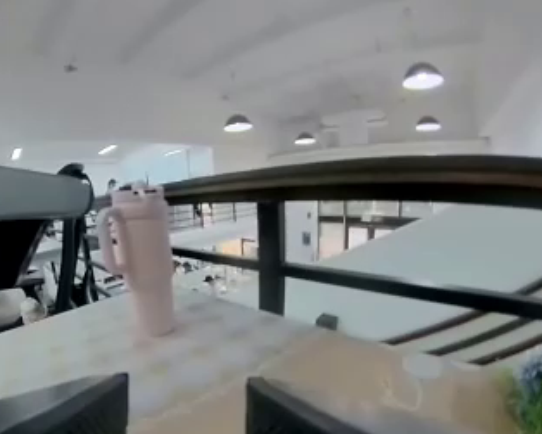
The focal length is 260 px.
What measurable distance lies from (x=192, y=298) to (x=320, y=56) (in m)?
5.700

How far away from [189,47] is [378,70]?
3.888 m

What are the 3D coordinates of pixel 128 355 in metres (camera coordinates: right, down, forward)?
(-0.215, 0.221, 0.332)

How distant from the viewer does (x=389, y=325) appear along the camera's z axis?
6.338ft

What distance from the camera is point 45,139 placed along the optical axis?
3433 millimetres

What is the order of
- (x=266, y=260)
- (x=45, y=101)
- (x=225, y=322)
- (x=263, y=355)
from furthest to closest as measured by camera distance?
(x=45, y=101), (x=266, y=260), (x=225, y=322), (x=263, y=355)

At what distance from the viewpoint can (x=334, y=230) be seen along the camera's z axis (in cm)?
915.3

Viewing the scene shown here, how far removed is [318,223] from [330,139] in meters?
2.949

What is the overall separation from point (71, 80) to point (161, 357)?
5.280 meters

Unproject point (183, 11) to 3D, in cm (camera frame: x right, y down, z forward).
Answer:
(-105.8, -310.5, 326.7)

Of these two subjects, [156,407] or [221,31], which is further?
[221,31]

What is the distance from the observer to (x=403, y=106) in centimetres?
633.4

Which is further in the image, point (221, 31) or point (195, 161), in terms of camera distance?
point (195, 161)

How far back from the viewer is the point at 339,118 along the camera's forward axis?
7.024 metres

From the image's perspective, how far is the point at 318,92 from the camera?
21.485ft

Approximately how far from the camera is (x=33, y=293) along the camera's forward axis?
2.542ft

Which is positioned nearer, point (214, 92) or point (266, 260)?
point (266, 260)

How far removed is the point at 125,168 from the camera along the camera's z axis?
6.443m

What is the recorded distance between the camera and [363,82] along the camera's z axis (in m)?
5.973

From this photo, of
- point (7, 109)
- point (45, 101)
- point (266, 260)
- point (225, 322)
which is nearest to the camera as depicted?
point (225, 322)

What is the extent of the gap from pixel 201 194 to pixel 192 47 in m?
4.706

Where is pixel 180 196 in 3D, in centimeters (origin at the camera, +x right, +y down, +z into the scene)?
(-28.1, -7.0, 78.9)

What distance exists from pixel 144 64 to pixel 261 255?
5.346 meters
